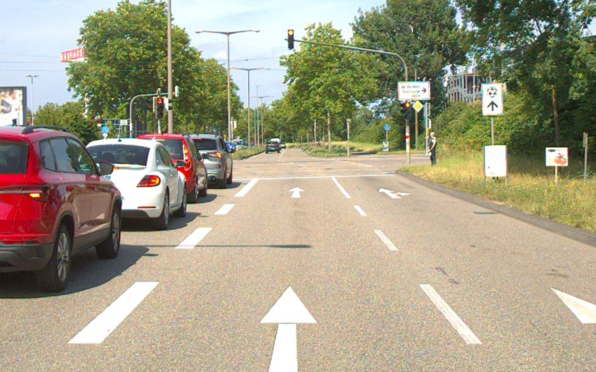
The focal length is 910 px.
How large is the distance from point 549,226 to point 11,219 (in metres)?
10.4

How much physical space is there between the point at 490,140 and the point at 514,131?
7.65 ft

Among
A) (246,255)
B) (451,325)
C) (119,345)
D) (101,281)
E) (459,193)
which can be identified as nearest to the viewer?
(119,345)

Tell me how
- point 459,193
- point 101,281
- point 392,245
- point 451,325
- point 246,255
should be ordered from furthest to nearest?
point 459,193, point 392,245, point 246,255, point 101,281, point 451,325

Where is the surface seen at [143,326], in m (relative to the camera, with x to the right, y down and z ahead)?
(-1.28, 1.10, 7.58)

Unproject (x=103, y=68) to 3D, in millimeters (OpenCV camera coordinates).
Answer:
(-16213, -9373, 75920)

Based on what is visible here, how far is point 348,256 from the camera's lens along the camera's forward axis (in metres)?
12.1

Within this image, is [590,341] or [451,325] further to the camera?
[451,325]

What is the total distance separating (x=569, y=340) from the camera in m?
7.03

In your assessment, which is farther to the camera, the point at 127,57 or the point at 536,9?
the point at 127,57

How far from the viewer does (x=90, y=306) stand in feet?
27.7

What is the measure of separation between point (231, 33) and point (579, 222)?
207ft

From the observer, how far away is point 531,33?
101 ft

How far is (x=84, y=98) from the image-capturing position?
7782cm

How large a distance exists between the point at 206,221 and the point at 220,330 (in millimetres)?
9713

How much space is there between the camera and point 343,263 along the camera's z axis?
11.4 metres

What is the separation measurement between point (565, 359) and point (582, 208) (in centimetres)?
947

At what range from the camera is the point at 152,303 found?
8.61m

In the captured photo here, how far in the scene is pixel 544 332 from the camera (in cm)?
727

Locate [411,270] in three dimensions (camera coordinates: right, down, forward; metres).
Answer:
(1.35, 0.95, 10.81)

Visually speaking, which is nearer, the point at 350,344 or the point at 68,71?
the point at 350,344

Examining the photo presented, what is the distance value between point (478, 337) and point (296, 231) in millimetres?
8566

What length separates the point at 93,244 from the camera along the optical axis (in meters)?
10.4
